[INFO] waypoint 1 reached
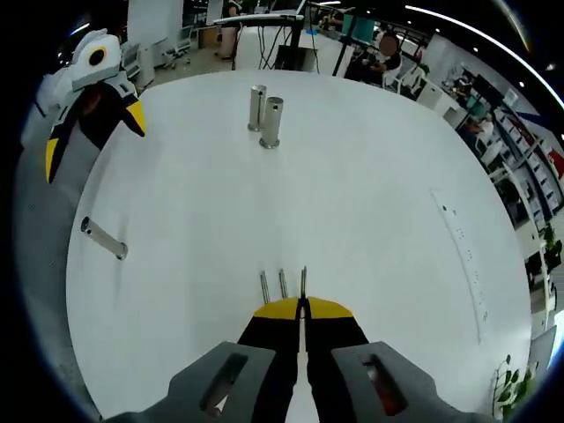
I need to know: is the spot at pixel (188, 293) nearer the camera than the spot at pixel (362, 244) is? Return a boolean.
True
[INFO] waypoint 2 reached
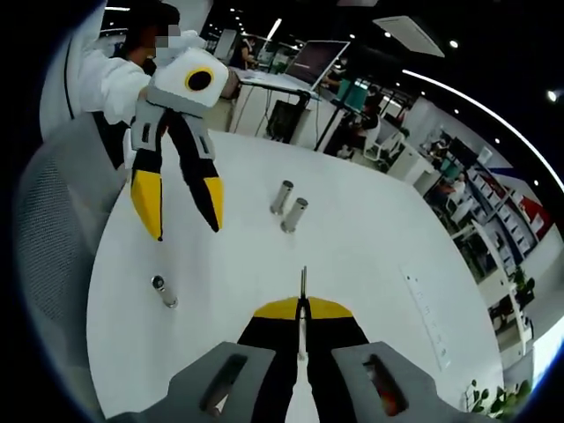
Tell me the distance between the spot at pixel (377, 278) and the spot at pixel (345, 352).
12.3 inches
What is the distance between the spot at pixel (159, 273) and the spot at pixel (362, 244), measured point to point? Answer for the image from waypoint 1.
7.9 inches
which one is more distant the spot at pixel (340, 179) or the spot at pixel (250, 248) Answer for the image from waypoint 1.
The spot at pixel (340, 179)
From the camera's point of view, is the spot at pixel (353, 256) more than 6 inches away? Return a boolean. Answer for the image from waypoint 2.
True
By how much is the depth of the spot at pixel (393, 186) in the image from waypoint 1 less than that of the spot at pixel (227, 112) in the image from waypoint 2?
94.3 inches
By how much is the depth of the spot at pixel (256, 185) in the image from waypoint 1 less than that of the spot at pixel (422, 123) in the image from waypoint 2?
150.8 inches
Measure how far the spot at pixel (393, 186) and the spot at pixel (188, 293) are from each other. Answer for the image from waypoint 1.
10.9 inches
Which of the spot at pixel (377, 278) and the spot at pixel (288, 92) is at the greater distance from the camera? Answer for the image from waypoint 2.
The spot at pixel (288, 92)
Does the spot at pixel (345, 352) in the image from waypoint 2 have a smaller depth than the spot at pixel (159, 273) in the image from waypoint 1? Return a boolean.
True
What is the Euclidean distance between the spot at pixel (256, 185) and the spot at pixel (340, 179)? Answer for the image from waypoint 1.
4.0 inches
